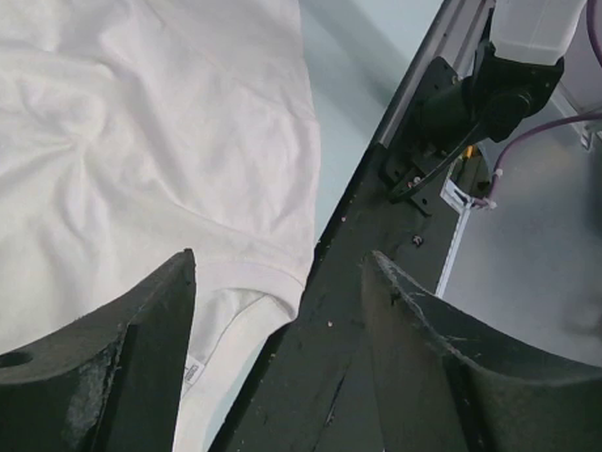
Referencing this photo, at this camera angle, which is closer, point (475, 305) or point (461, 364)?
point (461, 364)

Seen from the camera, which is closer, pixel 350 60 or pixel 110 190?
pixel 110 190

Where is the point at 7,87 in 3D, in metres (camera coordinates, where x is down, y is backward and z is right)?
(-0.085, -0.300, -0.179)

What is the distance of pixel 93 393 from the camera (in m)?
0.072

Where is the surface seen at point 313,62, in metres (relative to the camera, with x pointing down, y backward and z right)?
(-0.152, -0.469, 0.011)

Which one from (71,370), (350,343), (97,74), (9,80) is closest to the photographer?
(71,370)

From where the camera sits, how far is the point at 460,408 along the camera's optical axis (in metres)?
0.070

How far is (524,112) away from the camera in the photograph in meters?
0.426

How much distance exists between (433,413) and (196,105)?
0.334m

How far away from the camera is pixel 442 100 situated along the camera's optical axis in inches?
19.42

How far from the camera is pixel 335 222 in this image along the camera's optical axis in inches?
17.24

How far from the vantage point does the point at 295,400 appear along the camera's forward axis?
1.197ft

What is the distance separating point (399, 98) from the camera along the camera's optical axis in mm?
533

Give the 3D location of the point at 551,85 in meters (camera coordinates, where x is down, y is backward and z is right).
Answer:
(-0.114, -0.414, 0.203)

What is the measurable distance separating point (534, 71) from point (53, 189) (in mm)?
367

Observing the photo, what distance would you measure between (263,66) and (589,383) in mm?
414

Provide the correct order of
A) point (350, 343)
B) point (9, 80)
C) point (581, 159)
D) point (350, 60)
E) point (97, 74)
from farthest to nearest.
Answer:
point (581, 159) > point (350, 60) > point (350, 343) > point (97, 74) > point (9, 80)

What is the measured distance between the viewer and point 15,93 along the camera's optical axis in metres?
0.301

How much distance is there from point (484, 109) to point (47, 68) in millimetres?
345

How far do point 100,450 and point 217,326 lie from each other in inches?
10.70

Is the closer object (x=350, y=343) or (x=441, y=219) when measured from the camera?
(x=350, y=343)

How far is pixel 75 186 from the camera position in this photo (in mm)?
308

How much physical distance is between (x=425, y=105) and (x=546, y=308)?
267mm
